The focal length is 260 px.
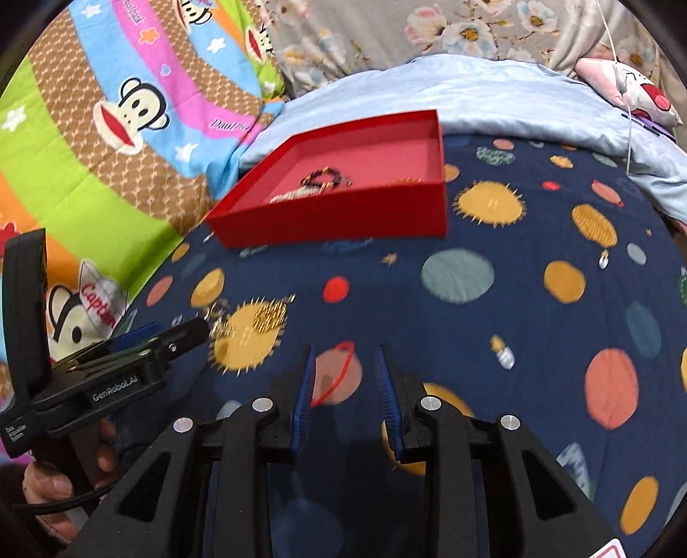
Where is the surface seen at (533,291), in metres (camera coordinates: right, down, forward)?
(0.123, 0.001, 0.142)

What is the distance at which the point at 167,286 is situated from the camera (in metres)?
0.285

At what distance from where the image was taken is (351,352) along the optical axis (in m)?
0.159

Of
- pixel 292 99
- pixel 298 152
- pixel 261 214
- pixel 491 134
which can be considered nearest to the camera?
pixel 261 214

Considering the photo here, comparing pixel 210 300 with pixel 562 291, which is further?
pixel 210 300

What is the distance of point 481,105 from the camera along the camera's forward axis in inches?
13.04

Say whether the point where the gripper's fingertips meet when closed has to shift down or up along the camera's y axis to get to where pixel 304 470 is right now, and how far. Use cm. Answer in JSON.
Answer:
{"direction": "down", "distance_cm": 6.0}

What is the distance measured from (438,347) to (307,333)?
0.283ft

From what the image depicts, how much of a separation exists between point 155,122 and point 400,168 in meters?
0.546

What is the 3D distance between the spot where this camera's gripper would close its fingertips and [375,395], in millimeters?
27

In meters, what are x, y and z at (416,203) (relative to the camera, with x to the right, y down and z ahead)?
(0.051, -0.061, 0.178)

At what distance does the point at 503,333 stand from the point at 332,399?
106mm

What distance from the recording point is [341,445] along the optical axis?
12.2cm

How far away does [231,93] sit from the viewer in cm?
55.2

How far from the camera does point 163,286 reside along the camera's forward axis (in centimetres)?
29.1

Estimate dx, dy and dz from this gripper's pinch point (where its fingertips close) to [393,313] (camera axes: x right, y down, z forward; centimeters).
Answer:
(3.0, -2.1, 3.7)

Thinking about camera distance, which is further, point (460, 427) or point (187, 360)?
point (187, 360)

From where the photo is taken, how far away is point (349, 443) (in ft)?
0.401

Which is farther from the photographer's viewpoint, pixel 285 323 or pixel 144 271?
pixel 144 271

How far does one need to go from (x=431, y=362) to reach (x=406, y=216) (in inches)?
4.26

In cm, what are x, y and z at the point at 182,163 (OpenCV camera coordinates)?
(-34.6, -26.8, 44.5)

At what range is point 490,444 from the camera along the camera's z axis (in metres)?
0.061

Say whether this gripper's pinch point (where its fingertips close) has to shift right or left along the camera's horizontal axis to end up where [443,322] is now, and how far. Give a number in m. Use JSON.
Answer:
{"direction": "right", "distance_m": 0.058}

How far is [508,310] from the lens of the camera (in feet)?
0.462

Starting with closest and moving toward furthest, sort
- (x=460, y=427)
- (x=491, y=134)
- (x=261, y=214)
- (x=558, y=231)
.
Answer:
(x=460, y=427), (x=558, y=231), (x=261, y=214), (x=491, y=134)

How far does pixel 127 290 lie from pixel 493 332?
0.453m

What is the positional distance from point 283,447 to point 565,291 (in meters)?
0.183
